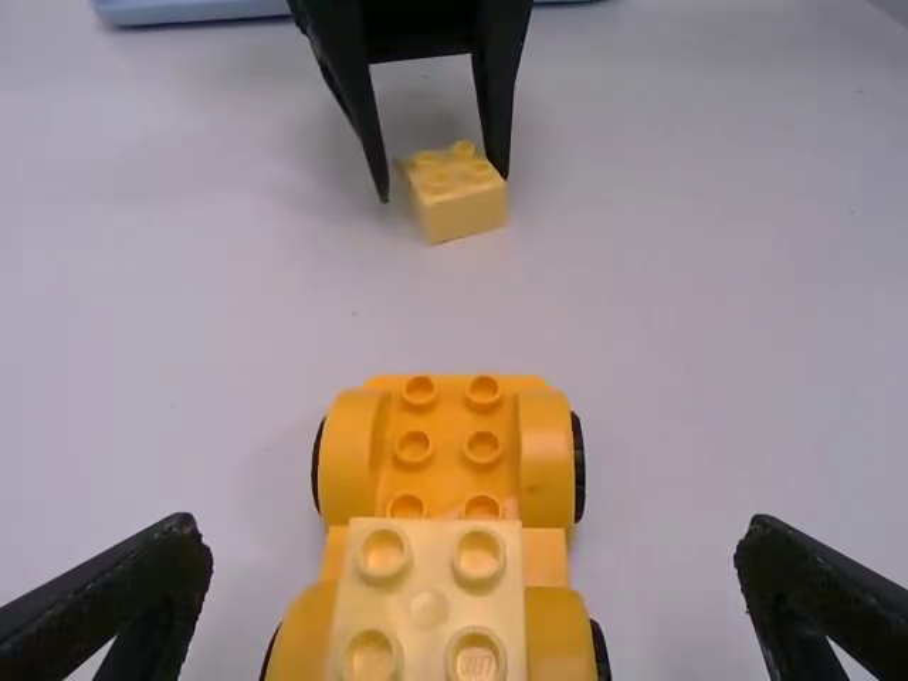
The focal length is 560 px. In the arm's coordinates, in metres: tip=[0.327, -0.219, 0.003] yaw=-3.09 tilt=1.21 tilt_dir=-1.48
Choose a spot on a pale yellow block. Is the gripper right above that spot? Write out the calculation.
Pale yellow block: pixel (429, 603)
Going straight down, the gripper lands at: (469, 547)
Gap right in the picture ≈ -0.006 m
Gap up in the picture ≈ -0.009 m
Picture right, in the arm's axes = (cos(yaw), sin(yaw)) = (cos(-3.09), sin(-3.09)) = (-0.999, -0.052)
Picture up, in the arm's axes = (-sin(yaw), cos(yaw)) = (0.052, -0.999)
Move = gap right × picture right + gap up × picture up = -0.006 × (-0.999, -0.052) + (-0.009) × (0.052, -0.999) = (0.006, 0.009) m
Target = tip + move = (0.327, -0.219) + (0.006, 0.009) = (0.333, -0.210) m
Distance to move = √(0.006² + 0.009²) = 0.011 m
Lined up (within 0.02 m)? 0.011 < 0.02, so yes
